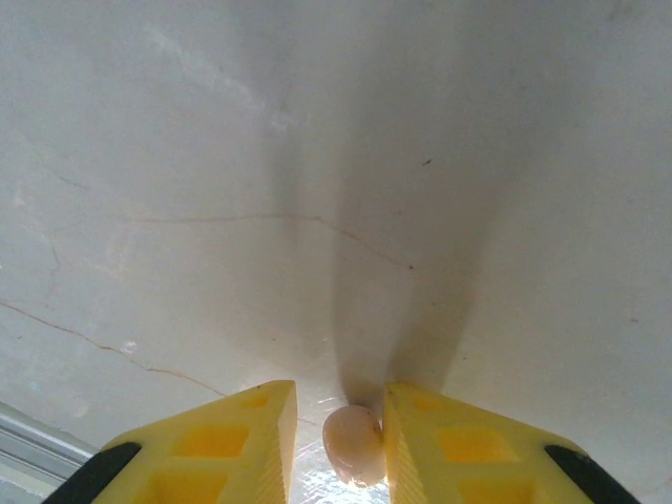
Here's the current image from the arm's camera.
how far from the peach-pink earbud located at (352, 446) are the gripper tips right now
approximately 0.010 metres
